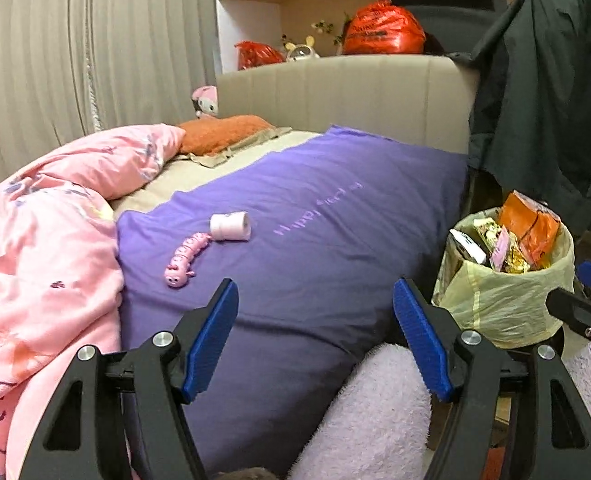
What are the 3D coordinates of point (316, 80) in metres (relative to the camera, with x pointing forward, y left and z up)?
(1.069, -0.084, 0.685)

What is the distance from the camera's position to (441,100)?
0.772 metres

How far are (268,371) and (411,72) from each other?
3.253ft

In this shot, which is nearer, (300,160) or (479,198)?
(300,160)

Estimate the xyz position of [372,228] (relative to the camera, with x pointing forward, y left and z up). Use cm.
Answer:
(48.5, -13.7, 1.9)

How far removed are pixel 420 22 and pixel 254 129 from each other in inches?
41.69

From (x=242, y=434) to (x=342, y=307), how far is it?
19.9cm

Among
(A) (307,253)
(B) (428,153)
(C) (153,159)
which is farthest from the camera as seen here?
(C) (153,159)

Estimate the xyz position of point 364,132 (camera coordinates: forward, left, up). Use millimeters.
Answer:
(1028, -270, 424)

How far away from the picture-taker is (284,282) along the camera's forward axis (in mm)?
402

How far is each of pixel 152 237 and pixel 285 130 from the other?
33.66 inches

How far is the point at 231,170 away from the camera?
2.835 feet

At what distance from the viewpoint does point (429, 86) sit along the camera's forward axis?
0.777m

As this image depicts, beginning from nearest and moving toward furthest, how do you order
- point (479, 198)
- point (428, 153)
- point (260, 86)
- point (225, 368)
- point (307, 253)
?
1. point (225, 368)
2. point (307, 253)
3. point (428, 153)
4. point (479, 198)
5. point (260, 86)

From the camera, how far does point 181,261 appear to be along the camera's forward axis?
444 millimetres

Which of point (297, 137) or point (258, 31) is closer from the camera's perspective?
point (297, 137)

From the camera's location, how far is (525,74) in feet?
1.443

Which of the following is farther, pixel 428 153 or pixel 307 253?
pixel 428 153

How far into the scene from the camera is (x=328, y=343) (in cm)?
30.4

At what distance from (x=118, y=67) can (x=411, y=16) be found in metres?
2.005

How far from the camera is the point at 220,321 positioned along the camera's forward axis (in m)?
0.099

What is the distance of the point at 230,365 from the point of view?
0.949ft

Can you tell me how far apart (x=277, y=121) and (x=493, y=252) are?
122.0 centimetres
